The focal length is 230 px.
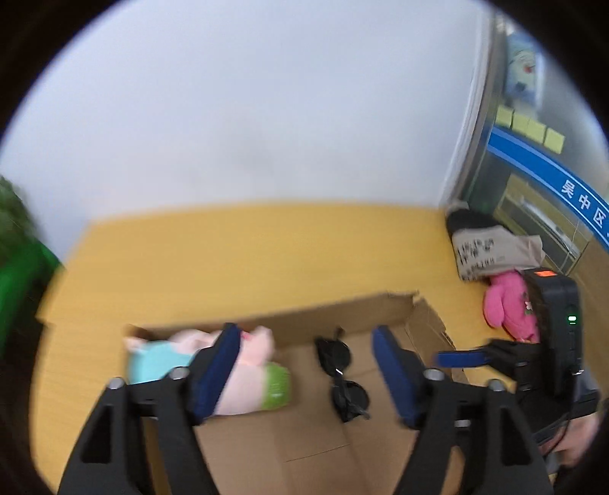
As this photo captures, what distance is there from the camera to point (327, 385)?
0.292 metres

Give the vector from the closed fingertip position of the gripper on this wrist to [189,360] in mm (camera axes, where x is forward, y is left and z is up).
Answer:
(71, 118, -63)

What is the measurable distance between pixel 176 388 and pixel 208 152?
59.6cm

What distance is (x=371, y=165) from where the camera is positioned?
68.8cm

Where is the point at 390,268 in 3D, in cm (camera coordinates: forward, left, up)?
(51.6, -19.6, -1.1)

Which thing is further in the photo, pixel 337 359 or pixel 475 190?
pixel 475 190

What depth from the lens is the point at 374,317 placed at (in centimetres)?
35.9

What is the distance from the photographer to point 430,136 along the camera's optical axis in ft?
2.150

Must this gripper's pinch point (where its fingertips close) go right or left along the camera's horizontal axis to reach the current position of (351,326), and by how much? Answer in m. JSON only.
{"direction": "right", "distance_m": 0.073}

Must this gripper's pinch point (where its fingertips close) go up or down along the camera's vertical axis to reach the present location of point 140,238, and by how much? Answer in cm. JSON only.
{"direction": "up", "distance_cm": 9.9}

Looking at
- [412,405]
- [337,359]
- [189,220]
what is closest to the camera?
[412,405]

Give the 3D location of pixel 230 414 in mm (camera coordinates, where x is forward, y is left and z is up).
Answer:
(209, 82, -165)

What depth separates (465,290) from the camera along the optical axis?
1.605 ft

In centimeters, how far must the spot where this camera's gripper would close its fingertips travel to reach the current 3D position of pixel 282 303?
27.6

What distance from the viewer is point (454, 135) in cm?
67.1

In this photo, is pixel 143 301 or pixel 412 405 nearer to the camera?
pixel 412 405

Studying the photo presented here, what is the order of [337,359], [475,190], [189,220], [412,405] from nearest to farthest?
[412,405] < [337,359] < [189,220] < [475,190]

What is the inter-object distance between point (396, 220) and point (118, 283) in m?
0.775

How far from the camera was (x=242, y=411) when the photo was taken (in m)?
0.211

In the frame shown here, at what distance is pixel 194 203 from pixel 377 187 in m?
0.593

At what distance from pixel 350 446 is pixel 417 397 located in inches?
9.39

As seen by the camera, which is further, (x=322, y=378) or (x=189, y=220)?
(x=189, y=220)

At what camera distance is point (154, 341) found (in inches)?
9.46

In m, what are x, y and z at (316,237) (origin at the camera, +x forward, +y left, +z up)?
(0.566, -0.028, 0.065)

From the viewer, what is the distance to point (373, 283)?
18.50 inches

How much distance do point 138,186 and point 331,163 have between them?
564 millimetres

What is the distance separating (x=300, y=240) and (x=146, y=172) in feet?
1.509
